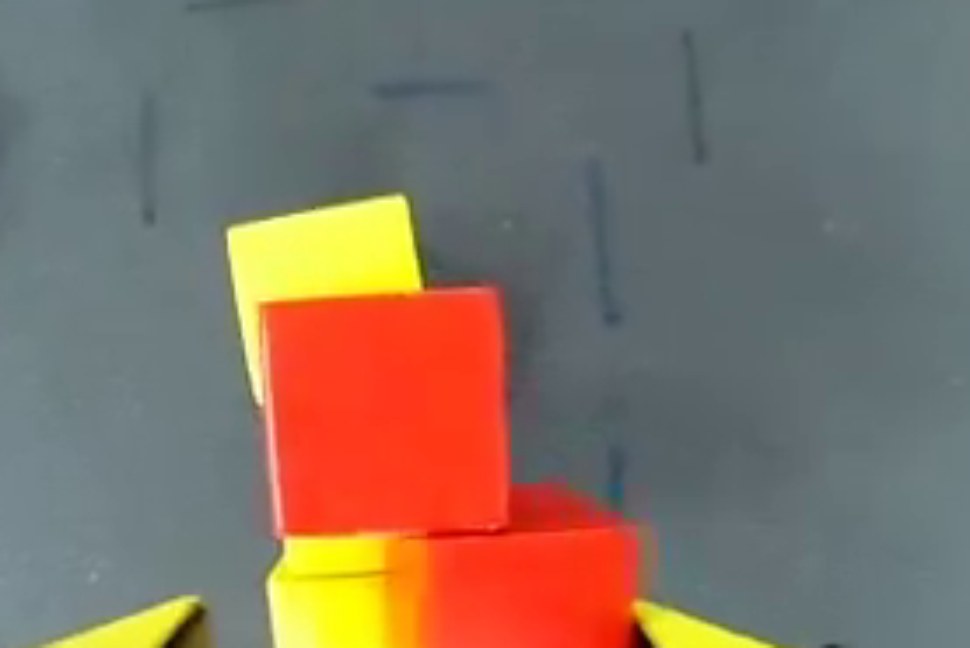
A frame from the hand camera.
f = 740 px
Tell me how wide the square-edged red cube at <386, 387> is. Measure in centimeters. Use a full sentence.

Edge to edge, the square-edged red cube at <386, 387> spans 2.9 cm.

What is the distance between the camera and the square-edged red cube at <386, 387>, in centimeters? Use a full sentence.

Looking through the camera, the square-edged red cube at <386, 387> is about 9.0 cm away.

